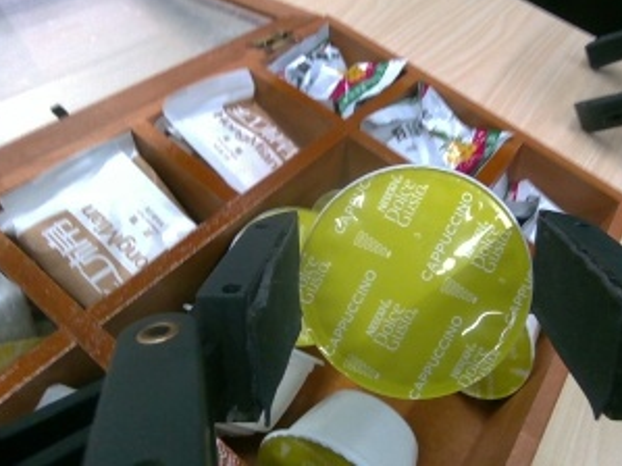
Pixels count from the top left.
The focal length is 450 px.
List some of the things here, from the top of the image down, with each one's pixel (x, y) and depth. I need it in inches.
1. tea bag: [315, 67]; 9.5 in
2. tea bag: [219, 117]; 8.0 in
3. tea bag: [421, 127]; 9.3 in
4. tea bag: [523, 190]; 9.2 in

